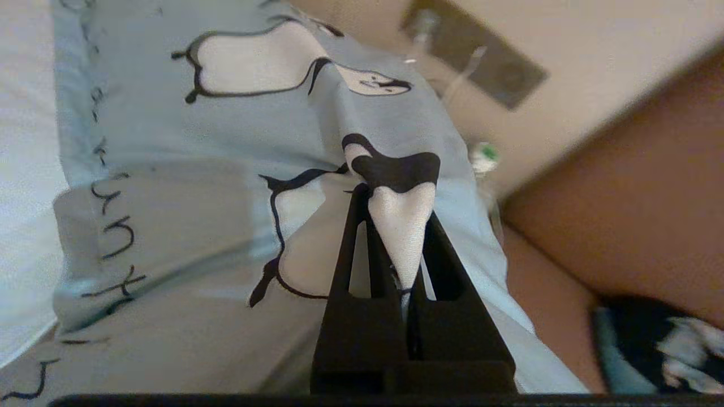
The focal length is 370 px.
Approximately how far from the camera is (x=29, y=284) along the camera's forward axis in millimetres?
429

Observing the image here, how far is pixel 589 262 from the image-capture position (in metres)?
0.738

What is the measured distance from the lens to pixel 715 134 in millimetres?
485

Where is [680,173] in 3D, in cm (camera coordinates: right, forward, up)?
(48.4, 53.7, 4.7)

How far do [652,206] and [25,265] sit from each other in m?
0.896

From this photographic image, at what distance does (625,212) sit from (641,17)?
12.60 inches

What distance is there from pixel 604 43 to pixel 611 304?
0.554m

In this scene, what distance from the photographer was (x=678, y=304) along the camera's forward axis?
690mm

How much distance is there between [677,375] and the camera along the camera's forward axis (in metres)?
0.654

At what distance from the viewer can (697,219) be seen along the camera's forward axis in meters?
0.569

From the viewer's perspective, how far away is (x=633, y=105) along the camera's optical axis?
53.9 centimetres

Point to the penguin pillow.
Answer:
(226, 142)

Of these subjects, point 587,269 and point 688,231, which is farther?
point 587,269

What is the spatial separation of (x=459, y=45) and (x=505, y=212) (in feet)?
1.215

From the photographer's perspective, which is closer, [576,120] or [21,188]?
[21,188]

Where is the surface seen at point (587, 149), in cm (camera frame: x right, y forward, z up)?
(38.9, 61.1, 9.4)

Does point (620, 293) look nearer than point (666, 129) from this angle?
No

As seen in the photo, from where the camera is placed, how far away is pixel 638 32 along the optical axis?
0.479 m
